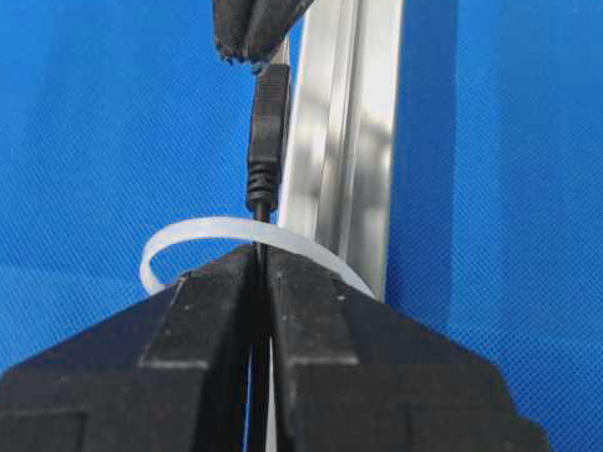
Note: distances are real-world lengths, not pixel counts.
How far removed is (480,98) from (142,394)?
0.669ft

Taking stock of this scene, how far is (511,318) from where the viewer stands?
0.754 feet

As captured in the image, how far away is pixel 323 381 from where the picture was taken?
0.090 metres

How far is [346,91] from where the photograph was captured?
0.764 ft

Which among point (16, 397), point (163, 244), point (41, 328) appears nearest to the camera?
point (16, 397)

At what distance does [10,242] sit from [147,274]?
0.084 metres

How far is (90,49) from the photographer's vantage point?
26.7 cm

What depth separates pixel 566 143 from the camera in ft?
0.847

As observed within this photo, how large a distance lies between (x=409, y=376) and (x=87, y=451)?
35 millimetres

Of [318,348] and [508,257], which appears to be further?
[508,257]

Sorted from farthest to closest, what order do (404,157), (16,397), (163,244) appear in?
(404,157) > (163,244) > (16,397)

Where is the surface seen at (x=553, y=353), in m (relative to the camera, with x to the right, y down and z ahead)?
(0.069, 0.035, 0.225)

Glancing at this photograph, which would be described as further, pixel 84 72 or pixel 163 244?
pixel 84 72

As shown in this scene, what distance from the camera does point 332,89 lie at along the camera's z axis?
0.758ft

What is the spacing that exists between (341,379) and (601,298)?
0.165 metres

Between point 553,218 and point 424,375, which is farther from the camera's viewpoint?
point 553,218

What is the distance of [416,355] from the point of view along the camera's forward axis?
93 millimetres

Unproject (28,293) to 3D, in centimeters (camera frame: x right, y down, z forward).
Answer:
(-7.7, 1.9, 22.6)

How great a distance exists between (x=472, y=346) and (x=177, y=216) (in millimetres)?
93

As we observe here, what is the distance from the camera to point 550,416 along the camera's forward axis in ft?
0.713

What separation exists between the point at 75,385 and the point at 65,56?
0.200 m

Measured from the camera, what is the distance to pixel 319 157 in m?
0.222

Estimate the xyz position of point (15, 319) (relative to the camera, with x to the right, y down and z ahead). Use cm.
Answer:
(-8.0, 2.6, 22.2)
